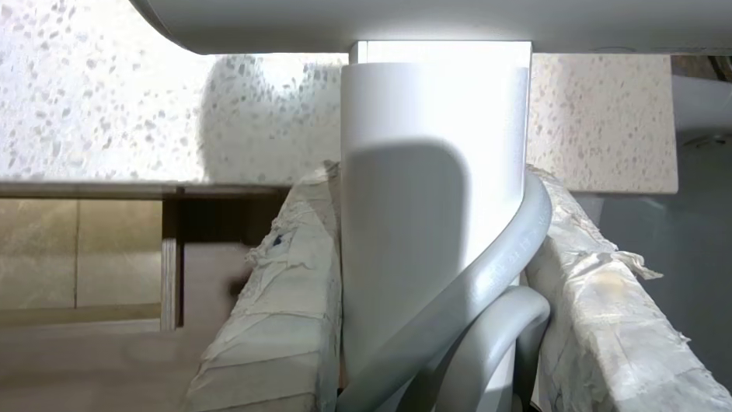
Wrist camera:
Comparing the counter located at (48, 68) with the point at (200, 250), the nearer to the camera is the counter located at (48, 68).
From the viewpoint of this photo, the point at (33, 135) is 23.9 cm away.
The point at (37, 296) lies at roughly 96.4 cm from the camera.
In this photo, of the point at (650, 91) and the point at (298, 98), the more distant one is the point at (650, 91).
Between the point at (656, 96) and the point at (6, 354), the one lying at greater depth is the point at (6, 354).
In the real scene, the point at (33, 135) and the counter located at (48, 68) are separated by 3.3 cm, point to point.
